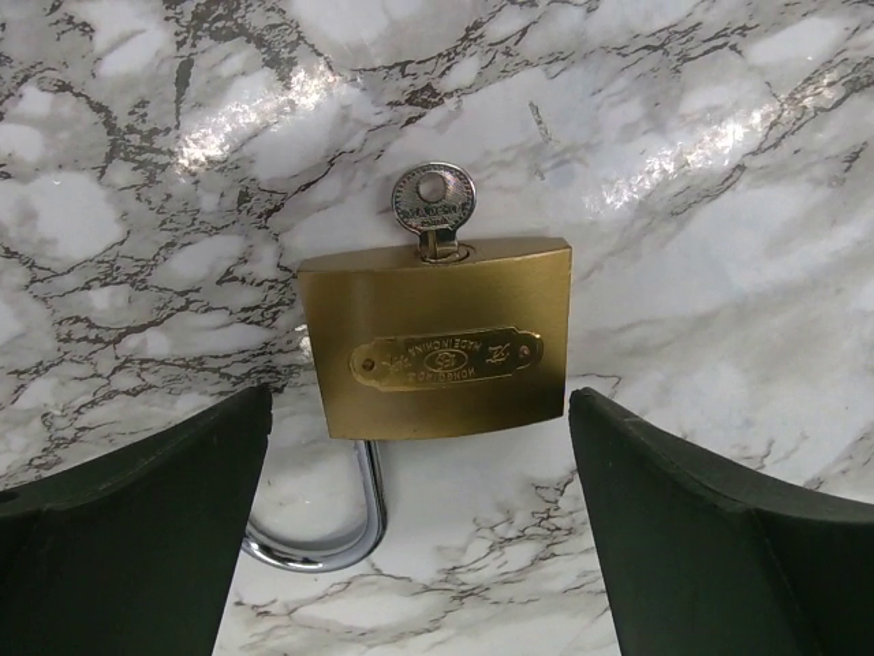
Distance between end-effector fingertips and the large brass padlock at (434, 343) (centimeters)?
2.4
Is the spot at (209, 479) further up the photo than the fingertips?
no
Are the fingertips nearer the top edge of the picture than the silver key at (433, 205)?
no
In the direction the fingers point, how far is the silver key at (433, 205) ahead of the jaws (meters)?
0.023
